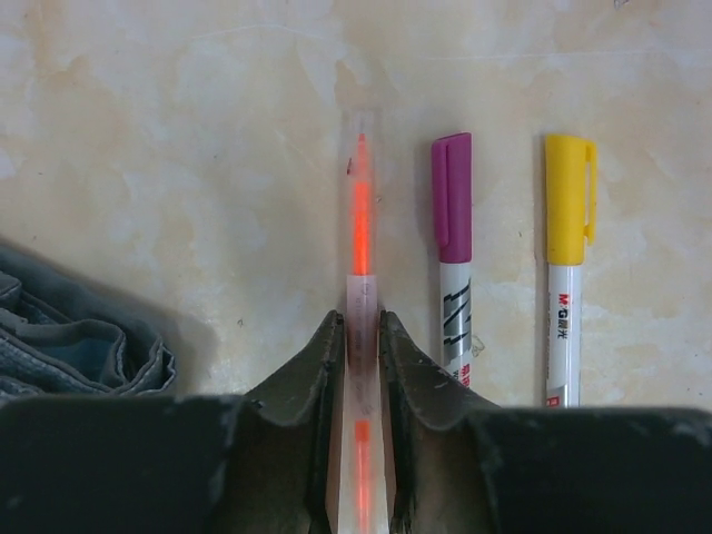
I want the one farther from the camera, pixel column 288, row 23 or pixel column 409, row 391.
Answer: pixel column 288, row 23
I'd like to know the distance between pixel column 579, row 114 and pixel column 288, row 23. (in mm)
Answer: 100
Say whether pixel column 613, row 226 is located less than 90 mm from the camera that shot this.
Answer: no
What's the z-distance of pixel column 689, row 70 from the camera, in mm?
Answer: 139
For the log: distance between pixel column 589, row 330 and pixel column 409, row 391, in mm?
Answer: 98
i need the depth for pixel column 589, row 330
(in mm)
Answer: 151
Checking: how far is pixel column 613, row 226 from pixel column 689, row 70, in mm?
Answer: 54
What's the distance to pixel column 579, row 114 from the camera position, in mm?
Answer: 142
